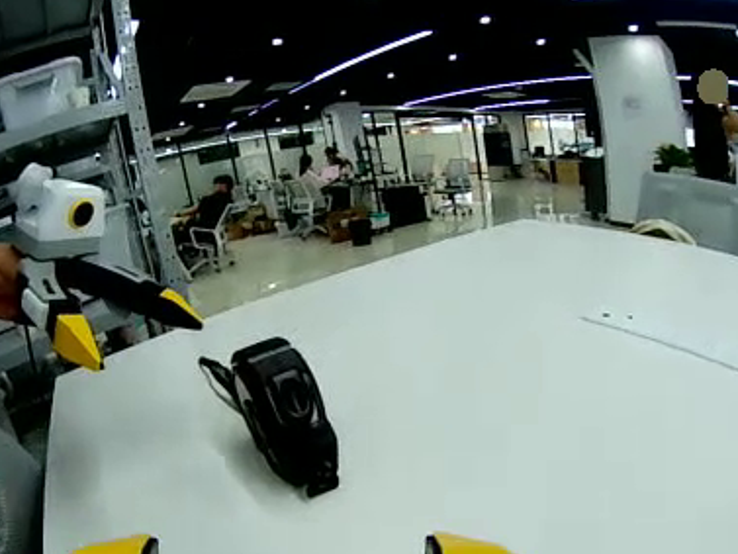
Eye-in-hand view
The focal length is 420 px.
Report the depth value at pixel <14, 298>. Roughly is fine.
~26 cm.
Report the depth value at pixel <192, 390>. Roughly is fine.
~40 cm.
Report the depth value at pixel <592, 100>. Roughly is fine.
~485 cm.
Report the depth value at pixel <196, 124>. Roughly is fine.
~534 cm.
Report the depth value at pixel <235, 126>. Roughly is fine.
~556 cm.
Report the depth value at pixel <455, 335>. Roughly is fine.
~45 cm.
